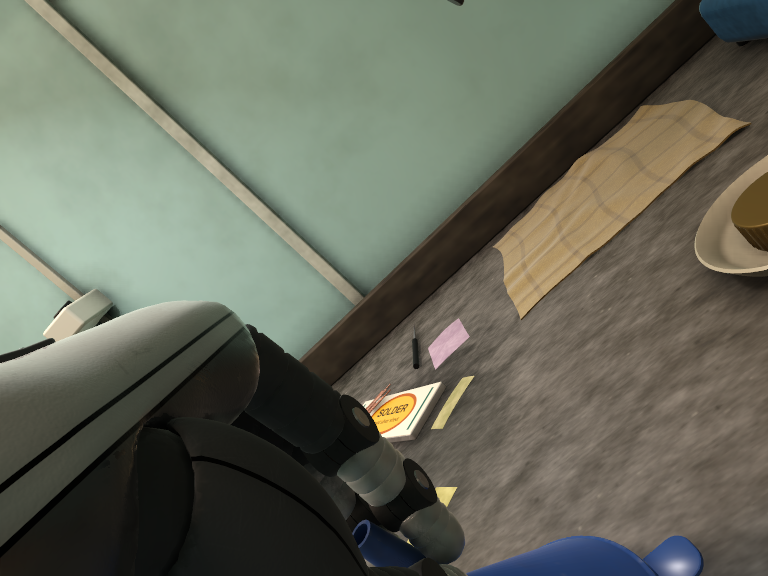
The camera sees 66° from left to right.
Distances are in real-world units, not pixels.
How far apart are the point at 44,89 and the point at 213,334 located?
682mm

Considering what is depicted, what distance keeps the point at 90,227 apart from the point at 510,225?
494mm

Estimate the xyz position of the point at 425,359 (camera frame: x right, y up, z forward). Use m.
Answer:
(0.037, -0.064, 0.529)

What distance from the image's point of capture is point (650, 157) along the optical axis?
0.465 meters

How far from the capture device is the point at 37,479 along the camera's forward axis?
0.061 metres

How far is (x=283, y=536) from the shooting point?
84 mm

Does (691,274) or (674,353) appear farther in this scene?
(691,274)

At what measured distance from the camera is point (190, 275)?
71.9 cm

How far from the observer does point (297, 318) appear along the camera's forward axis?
72.8 cm

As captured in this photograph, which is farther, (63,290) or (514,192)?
(63,290)

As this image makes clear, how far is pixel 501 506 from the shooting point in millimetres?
291

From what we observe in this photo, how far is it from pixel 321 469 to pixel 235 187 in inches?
22.06

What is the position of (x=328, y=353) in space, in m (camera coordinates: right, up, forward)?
(-0.066, -0.078, 0.701)

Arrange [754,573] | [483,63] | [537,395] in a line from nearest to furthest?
[754,573]
[537,395]
[483,63]

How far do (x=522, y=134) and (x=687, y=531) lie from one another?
1.652 feet

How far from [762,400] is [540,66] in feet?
1.578

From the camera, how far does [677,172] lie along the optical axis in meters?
0.405

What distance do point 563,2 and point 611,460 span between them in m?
0.501

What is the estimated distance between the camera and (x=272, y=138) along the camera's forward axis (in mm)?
657

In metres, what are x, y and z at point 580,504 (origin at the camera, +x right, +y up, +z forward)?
(0.084, -0.092, 0.250)

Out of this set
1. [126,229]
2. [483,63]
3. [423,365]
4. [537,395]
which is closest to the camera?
[537,395]

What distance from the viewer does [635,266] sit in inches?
14.19

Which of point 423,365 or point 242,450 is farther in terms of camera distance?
point 423,365
